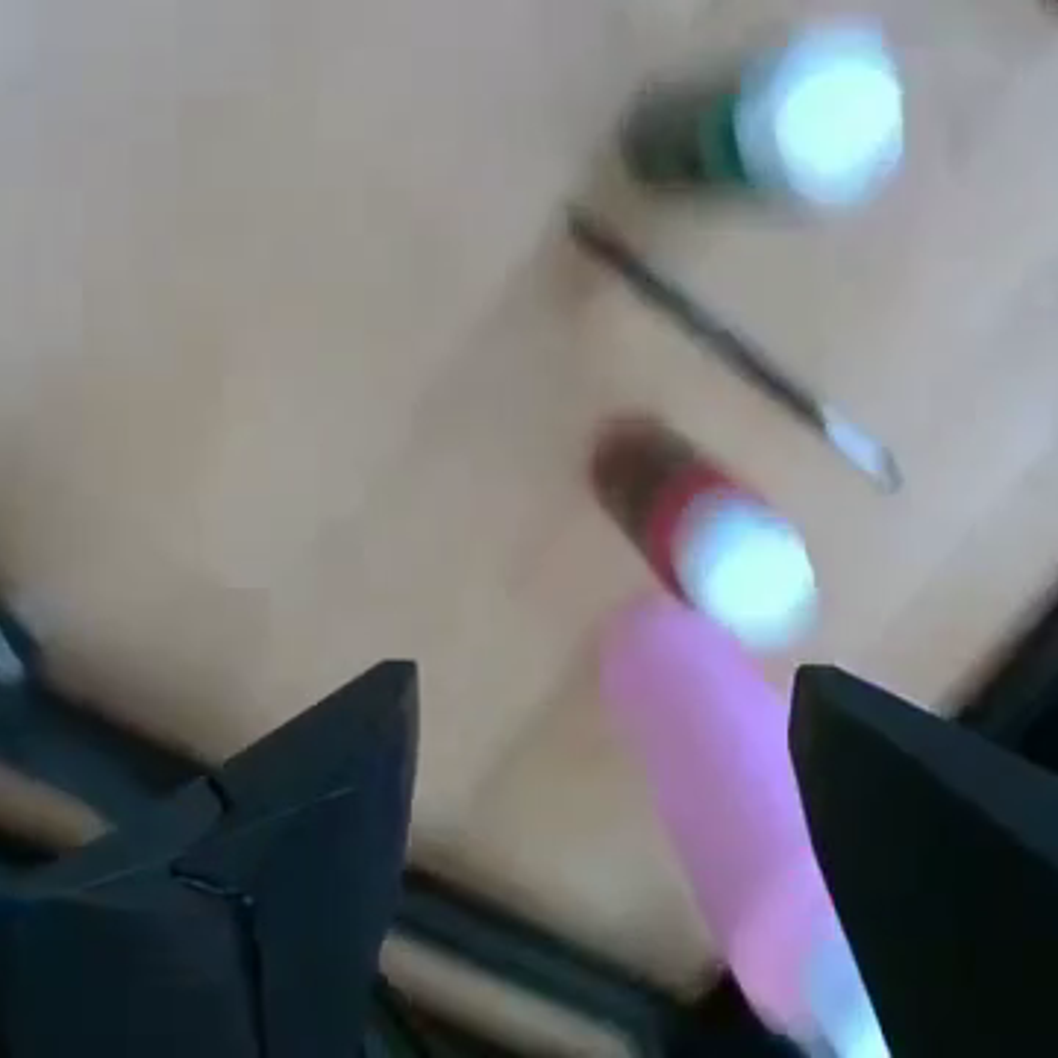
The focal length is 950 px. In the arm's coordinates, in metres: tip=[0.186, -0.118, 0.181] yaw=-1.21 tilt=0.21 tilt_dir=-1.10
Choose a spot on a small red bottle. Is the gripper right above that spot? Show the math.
Small red bottle: at (697, 545)
Going straight down, the gripper lands at: (418, 400)
Error right in the image: about 0.056 m
Error up in the image: about -0.020 m
Image right, in the arm's axes = (cos(yaw), sin(yaw)) = (cos(-1.21), sin(-1.21)) = (0.353, -0.936)
Image up, in the arm's axes = (-sin(yaw), cos(yaw)) = (0.936, 0.353)
Move = error right * image right + error up * image up = 0.056 * (0.353, -0.936) + (-0.020) * (0.936, 0.353) = (0.001, -0.059) m
Goal = tip + move = (0.186, -0.118) + (0.001, -0.059) = (0.187, -0.177) m
Distance to move = sqrt(0.001^2 + (-0.059)^2) = 0.059 m
Lined up (within 0.02 m)? 0.059 >= 0.02, so no
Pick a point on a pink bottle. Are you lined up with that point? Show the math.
Pink bottle: at (721, 800)
Going straight down, the gripper lands at: (418, 400)
Error right in the image: about 0.061 m
Error up in the image: about -0.084 m
Image right, in the arm's axes = (cos(yaw), sin(yaw)) = (cos(-1.21), sin(-1.21)) = (0.353, -0.936)
Image up, in the arm's axes = (-sin(yaw), cos(yaw)) = (0.936, 0.353)
Move = error right * image right + error up * image up = 0.061 * (0.353, -0.936) + (-0.084) * (0.936, 0.353) = (-0.057, -0.087) m
Goal = tip + move = (0.186, -0.118) + (-0.057, -0.087) = (0.129, -0.205) m
Distance to move = sqrt((-0.057)^2 + (-0.087)^2) = 0.104 m
Lined up (within 0.02 m)? 0.104 >= 0.02, so no
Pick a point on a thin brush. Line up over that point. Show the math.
Thin brush: at (724, 351)
Going straight down, the gripper lands at: (418, 400)
Error right in the image: about 0.097 m
Error up in the image: about 0.013 m
Image right, in the arm's axes = (cos(yaw), sin(yaw)) = (cos(-1.21), sin(-1.21)) = (0.353, -0.936)
Image up, in the arm's axes = (-sin(yaw), cos(yaw)) = (0.936, 0.353)
Move = error right * image right + error up * image up = 0.097 * (0.353, -0.936) + 0.013 * (0.936, 0.353) = (0.046, -0.086) m
Goal = tip + move = (0.186, -0.118) + (0.046, -0.086) = (0.232, -0.204) m
Distance to move = sqrt(0.046^2 + (-0.086)^2) = 0.098 m
Lined up already (within 0.02 m)? 0.098 >= 0.02, so no
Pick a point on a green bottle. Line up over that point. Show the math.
Green bottle: at (771, 124)
Going straight down, the gripper lands at: (418, 400)
Error right in the image: about 0.060 m
Error up in the image: about 0.070 m
Image right, in the arm's axes = (cos(yaw), sin(yaw)) = (cos(-1.21), sin(-1.21)) = (0.353, -0.936)
Image up, in the arm's axes = (-sin(yaw), cos(yaw)) = (0.936, 0.353)
Move = error right * image right + error up * image up = 0.060 * (0.353, -0.936) + 0.070 * (0.936, 0.353) = (0.087, -0.031) m
Goal = tip + move = (0.186, -0.118) + (0.087, -0.031) = (0.273, -0.149) m
Distance to move = sqrt(0.087^2 + (-0.031)^2) = 0.092 m
Lined up already (within 0.02 m)? 0.092 >= 0.02, so no
